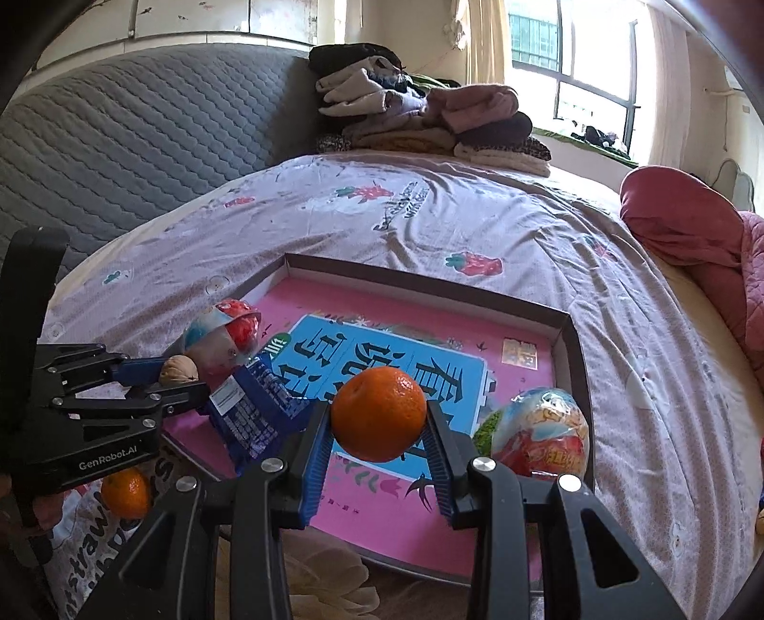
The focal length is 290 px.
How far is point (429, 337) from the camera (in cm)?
24.4
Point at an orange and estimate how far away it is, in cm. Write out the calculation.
Position in the image: (380, 408)
Edges: (342, 447), (415, 381)
Size in pixels = √((415 − 342)² + (447 − 381)²) = 98 px
Real size ≈ 3.6 cm
Depth = focal length × real size / size in pixels = 290 × 3.6 / 98 = 10.7 cm
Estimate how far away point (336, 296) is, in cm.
28.7
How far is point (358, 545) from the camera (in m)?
0.124
